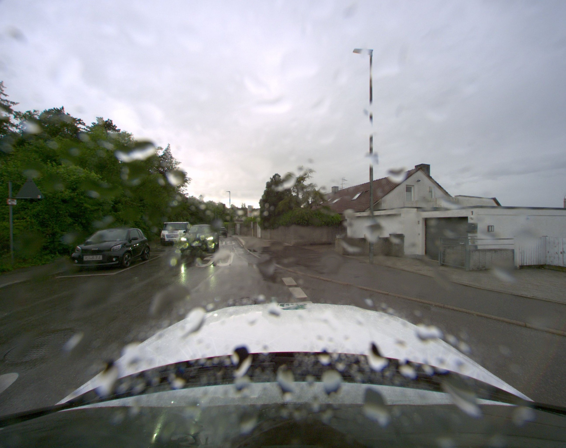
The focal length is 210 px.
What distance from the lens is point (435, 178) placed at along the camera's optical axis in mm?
18813

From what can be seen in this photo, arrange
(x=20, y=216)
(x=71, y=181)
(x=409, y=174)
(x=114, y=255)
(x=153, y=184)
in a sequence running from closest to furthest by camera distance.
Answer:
(x=114, y=255) → (x=20, y=216) → (x=71, y=181) → (x=409, y=174) → (x=153, y=184)

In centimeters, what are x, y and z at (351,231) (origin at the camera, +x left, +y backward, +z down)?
(-500, -1638, 64)

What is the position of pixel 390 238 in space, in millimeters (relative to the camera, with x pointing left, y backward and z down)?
(-5436, -11115, 794)

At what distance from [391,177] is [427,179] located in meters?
3.26

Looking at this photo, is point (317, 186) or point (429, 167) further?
point (429, 167)

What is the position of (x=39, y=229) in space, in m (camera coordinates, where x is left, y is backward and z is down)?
(10.16, -8.68, 0.27)

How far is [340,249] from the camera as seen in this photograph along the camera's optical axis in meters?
10.6

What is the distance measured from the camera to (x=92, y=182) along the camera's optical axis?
11.7 m

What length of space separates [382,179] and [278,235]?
13049 mm

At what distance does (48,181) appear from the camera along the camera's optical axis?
946 cm

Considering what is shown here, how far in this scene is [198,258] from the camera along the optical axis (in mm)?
12023

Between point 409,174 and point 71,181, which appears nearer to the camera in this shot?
point 71,181

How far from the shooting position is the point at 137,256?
915cm

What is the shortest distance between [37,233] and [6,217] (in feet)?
4.90

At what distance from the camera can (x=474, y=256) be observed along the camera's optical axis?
7.11m

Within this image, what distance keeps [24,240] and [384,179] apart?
82.9 feet

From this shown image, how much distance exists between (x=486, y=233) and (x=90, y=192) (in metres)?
18.7

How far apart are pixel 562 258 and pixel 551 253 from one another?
0.28 m

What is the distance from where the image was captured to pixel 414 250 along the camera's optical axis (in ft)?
37.5

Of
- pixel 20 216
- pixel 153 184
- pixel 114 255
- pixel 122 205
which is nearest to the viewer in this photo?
pixel 114 255

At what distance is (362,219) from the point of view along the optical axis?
49.8 ft

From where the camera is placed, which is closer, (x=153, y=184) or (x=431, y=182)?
(x=431, y=182)
